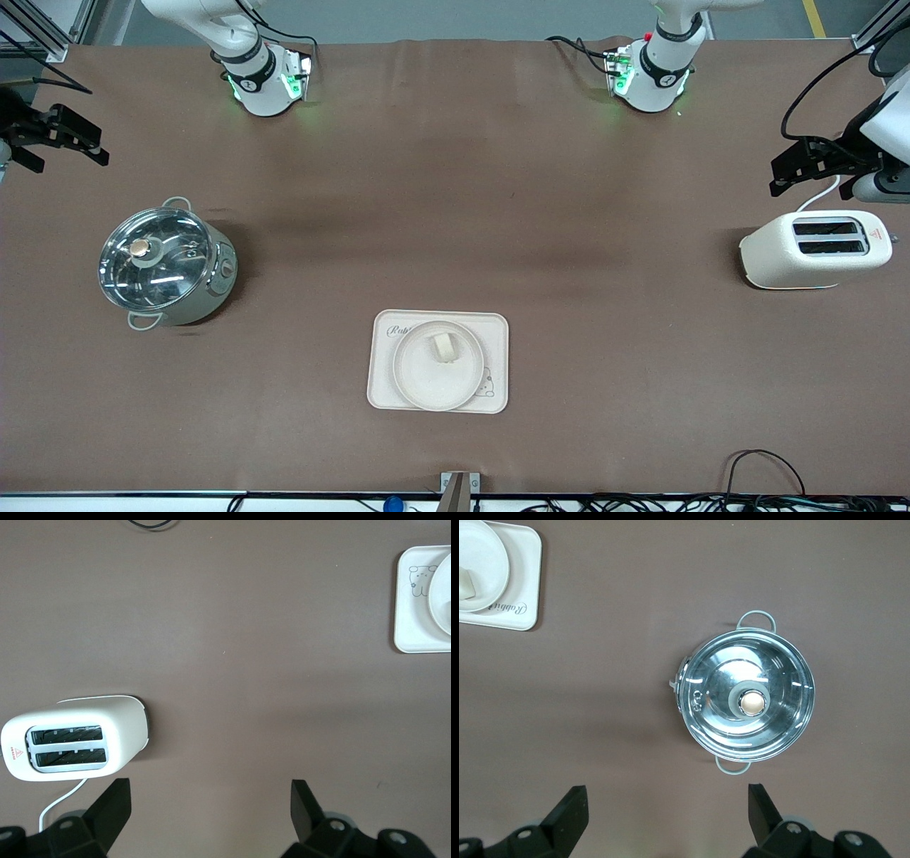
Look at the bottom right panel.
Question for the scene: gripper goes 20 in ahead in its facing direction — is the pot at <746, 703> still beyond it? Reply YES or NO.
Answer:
NO.
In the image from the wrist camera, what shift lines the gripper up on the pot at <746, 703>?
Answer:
Right 4 in; up 0 in.
